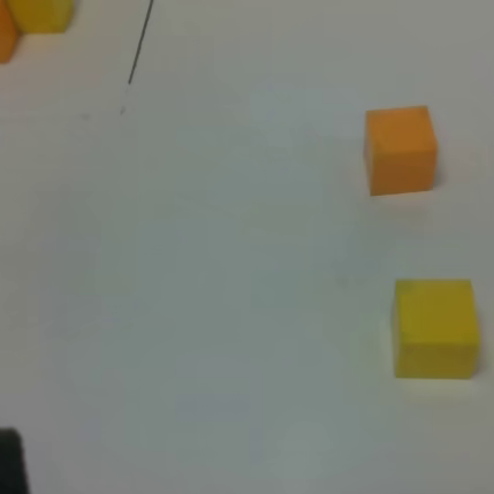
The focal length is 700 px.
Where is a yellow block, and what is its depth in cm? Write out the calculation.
Pixel: (55, 20)
Opposite edges: (14, 16), (70, 16)
Apparent size = 70 - 14 = 56 px
Real size ≈ 4.4 cm
Depth = focal length * real size / apparent size = 700 * 4.4 / 56 = 55.0 cm
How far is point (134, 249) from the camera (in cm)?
42.7
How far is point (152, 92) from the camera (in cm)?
51.9
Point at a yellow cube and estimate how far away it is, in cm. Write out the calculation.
Pixel: (434, 316)
Opposite edges: (436, 280), (436, 378)
Apparent size = 378 - 280 = 98 px
Real size ≈ 5.0 cm
Depth = focal length * real size / apparent size = 700 * 5.0 / 98 = 35.7 cm
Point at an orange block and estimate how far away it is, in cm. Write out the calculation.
Pixel: (401, 150)
Opposite edges: (397, 108), (405, 192)
Apparent size = sqrt((405 - 397)^2 + (192 - 108)^2) = 84 px
Real size ≈ 5.2 cm
Depth = focal length * real size / apparent size = 700 * 5.2 / 84 = 43.3 cm
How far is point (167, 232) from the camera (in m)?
0.435
